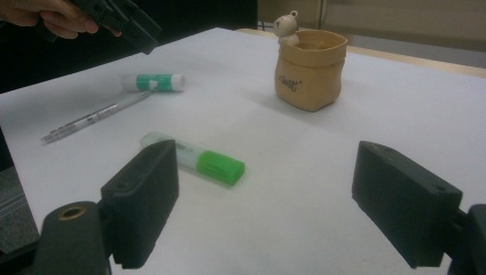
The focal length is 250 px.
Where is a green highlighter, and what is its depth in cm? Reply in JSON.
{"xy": [195, 158], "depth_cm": 23.5}
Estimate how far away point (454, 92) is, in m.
0.324
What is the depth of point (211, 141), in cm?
27.7
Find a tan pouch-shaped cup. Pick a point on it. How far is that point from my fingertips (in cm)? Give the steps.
Where the fingertips would meet: pixel (262, 156), depth ≈ 11.2 cm
Tan pouch-shaped cup: pixel (311, 69), depth ≈ 27.3 cm
Forward = object depth - fingertip depth = 27.3 - 11.2 = 16.1 cm
Right of the fingertips ≈ 6.7 cm
Down from the fingertips ≈ -8.4 cm
Distance = sqrt(forward^2 + right^2 + down^2) = sqrt(16.1^2 + 6.7^2 + (-8.4)^2) = 19.4 cm
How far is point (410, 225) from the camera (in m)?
0.073
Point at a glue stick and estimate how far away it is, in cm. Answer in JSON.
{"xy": [154, 83], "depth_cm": 36.9}
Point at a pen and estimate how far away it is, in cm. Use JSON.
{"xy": [94, 117], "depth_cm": 32.4}
